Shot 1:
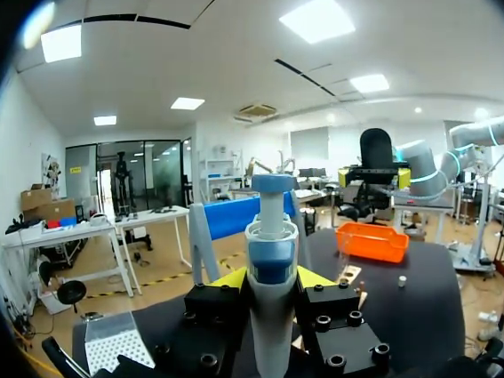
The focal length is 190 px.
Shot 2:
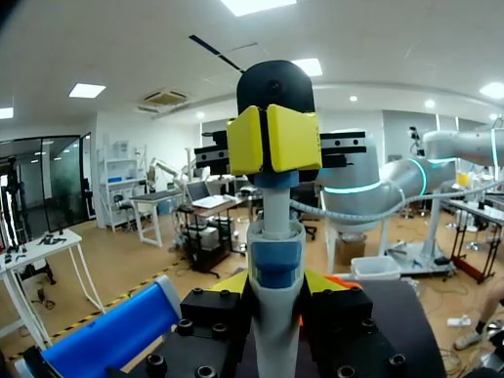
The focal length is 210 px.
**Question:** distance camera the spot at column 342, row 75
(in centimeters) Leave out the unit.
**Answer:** 287

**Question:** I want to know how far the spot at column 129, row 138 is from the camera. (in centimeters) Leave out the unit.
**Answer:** 430

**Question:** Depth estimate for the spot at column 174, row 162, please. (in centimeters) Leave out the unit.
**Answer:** 562

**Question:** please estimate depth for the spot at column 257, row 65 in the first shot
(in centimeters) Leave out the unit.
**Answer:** 231

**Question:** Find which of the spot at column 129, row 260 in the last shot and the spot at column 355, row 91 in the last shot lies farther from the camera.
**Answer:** spot at column 355, row 91 in the last shot

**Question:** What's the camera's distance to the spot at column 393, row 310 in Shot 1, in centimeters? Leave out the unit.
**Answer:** 28

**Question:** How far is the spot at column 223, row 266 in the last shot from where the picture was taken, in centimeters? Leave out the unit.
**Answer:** 232

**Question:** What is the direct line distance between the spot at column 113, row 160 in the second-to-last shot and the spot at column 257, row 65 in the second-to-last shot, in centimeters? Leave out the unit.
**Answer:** 472

